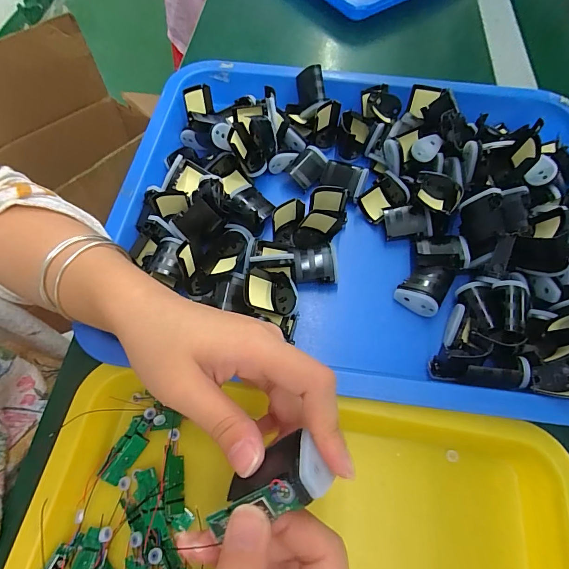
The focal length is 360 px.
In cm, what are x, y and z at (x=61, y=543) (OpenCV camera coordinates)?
(-13.3, 15.4, 21.5)

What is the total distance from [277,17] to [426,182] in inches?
15.40

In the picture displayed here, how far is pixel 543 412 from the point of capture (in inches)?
9.29

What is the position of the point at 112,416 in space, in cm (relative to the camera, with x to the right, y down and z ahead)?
(-11.9, 9.1, 24.8)

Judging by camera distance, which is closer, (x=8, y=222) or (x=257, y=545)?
(x=257, y=545)

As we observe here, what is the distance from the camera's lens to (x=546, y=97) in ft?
1.208

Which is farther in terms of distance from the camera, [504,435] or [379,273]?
[379,273]

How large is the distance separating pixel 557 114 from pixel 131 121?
3.167 ft

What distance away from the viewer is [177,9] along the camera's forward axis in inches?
44.50

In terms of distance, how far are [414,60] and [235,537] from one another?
1.913ft

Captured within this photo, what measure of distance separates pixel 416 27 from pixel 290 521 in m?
0.630

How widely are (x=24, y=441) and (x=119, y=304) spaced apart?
17.8 centimetres

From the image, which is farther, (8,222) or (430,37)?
(430,37)

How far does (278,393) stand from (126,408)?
0.455 ft

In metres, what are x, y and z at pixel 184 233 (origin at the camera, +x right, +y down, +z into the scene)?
(-0.087, -0.045, 0.314)

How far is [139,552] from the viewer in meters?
0.224

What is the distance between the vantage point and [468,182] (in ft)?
1.082

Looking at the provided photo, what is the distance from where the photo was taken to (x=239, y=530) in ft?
0.435

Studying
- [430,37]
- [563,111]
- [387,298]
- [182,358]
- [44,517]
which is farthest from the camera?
[430,37]

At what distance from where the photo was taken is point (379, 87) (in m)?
0.384

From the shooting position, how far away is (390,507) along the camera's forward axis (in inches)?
9.66

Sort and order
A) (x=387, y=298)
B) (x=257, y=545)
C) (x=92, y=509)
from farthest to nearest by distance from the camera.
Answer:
(x=387, y=298) > (x=92, y=509) > (x=257, y=545)

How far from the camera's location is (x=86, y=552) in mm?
223
